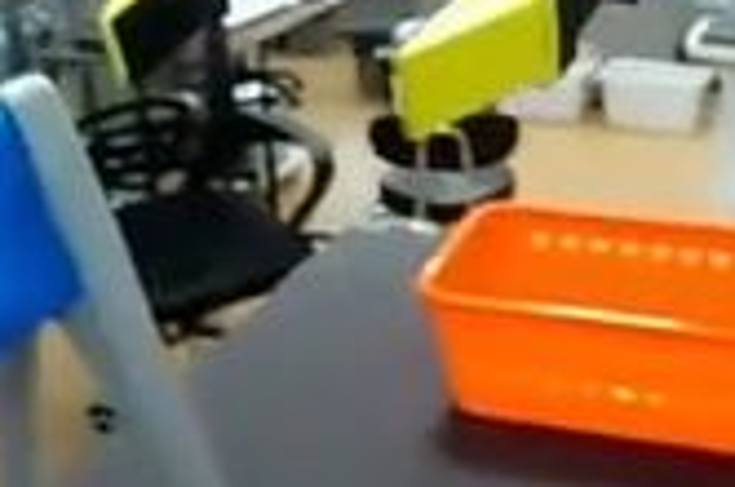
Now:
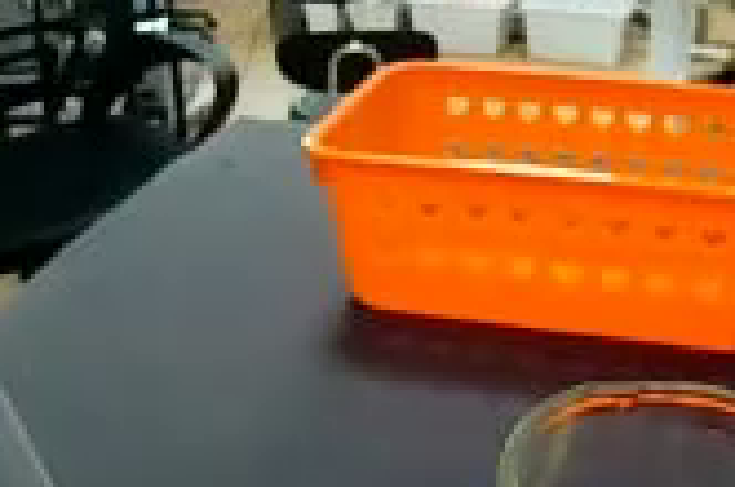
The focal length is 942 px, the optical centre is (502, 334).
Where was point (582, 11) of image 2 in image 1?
[659, 81]
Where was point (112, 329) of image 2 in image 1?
[256, 423]
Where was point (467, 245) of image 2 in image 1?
[545, 369]
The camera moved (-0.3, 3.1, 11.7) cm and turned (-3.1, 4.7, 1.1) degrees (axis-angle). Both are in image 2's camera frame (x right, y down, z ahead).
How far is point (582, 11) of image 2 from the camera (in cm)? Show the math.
In image 1: (659, 81)
Lens distortion: too large to triangulate
Depth by eye ≈ 342.1 cm
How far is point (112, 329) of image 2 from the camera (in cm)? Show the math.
In image 1: (256, 423)
Lens distortion: too large to triangulate
Depth by eye ≈ 45.0 cm
